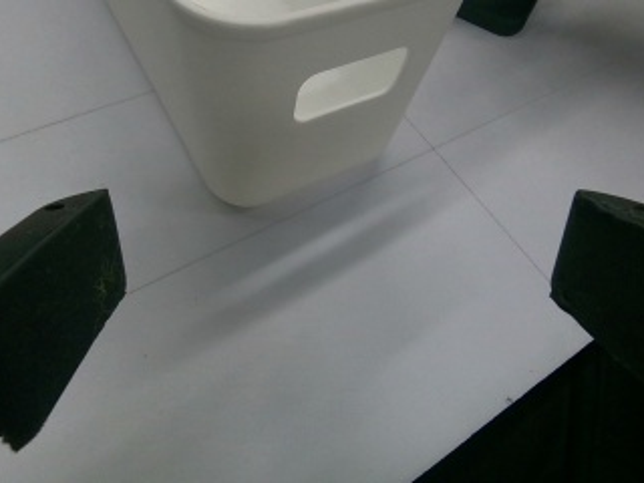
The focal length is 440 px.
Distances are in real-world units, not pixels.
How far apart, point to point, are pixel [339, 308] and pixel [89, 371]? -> The distance is about 9.2 cm.
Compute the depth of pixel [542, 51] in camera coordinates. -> Roughly 26.4 cm from the viewpoint.
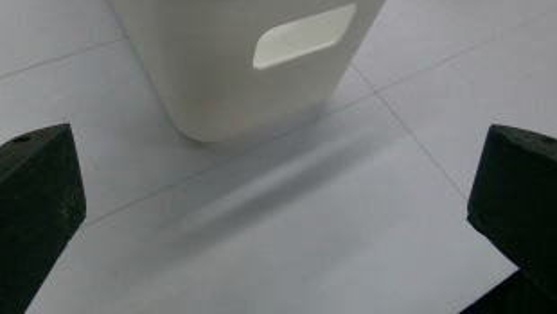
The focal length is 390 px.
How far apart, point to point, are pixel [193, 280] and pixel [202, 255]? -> The distance is about 1.1 cm.
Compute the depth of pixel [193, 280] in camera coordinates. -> Roughly 15.5 cm from the viewpoint.
